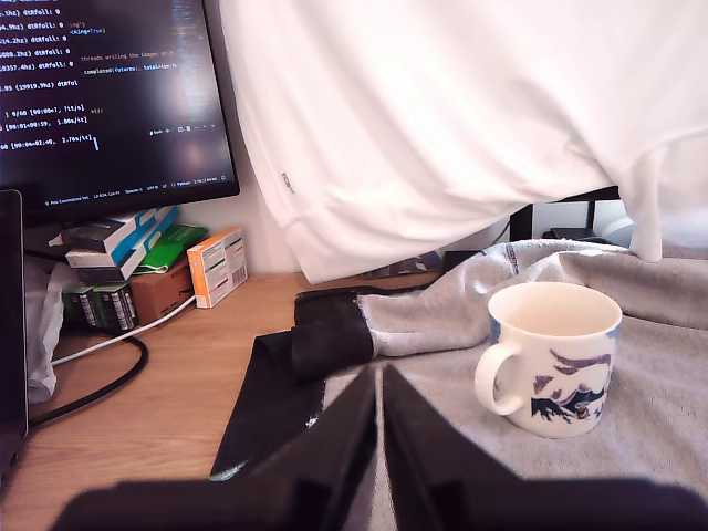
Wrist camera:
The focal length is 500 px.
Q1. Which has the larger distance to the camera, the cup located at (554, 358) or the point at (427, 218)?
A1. The point at (427, 218).

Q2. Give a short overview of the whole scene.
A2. A wooden desk holds a screen showing code and terminal text, with a pile of small boxes and some cables nearby. On the right, a patterned mug sits on a grey cloth, with a large white cloth hanging behind it. Dark gripper fingers reach in from the bottom edge.

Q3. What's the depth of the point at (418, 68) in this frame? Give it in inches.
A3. 17.3 in.

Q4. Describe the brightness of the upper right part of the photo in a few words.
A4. Very bright, nearly washed out.

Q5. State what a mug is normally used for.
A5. A mug is normally used for drinking hot drinks such as coffee or tea.

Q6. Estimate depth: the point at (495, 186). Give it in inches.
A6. 18.1 in.

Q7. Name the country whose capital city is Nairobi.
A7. Nairobi is the capital city of Kenya.

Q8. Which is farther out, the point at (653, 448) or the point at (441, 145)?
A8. The point at (441, 145).

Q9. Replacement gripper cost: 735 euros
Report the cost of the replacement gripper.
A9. The replacement gripper costs 735 euros.

